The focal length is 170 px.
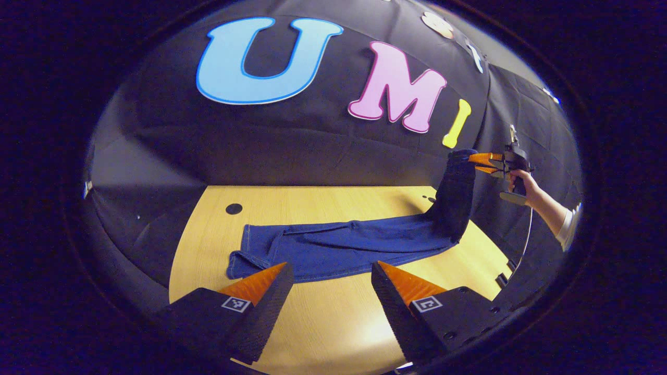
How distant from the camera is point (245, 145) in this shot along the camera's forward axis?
40.9cm

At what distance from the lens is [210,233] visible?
1.122 ft

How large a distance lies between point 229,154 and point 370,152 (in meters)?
0.46

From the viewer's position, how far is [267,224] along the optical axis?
0.43 metres

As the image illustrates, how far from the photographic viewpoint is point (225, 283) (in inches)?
9.33

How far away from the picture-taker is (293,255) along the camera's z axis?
0.35 m

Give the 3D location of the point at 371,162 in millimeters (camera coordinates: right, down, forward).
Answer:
(143, -119, 602)

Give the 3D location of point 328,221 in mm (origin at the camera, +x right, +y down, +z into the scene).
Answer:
(-13, 106, 486)

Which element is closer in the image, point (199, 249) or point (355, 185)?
point (199, 249)

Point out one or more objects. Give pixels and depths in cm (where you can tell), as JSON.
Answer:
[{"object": "waist", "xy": [460, 159]}, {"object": "jeans", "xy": [354, 245], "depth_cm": 40.6}, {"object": "cuffs", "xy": [245, 258], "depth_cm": 30.2}, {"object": "table", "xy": [333, 322]}]

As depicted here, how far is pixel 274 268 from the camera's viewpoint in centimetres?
12.5

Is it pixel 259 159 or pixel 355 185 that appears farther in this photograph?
pixel 355 185

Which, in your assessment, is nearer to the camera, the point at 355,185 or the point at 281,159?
the point at 281,159

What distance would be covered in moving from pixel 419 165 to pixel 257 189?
0.71 m

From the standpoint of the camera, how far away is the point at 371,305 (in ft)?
0.84

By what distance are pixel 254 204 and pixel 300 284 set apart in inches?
12.59

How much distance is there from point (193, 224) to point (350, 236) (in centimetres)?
45.9

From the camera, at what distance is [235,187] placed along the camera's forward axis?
0.53 meters
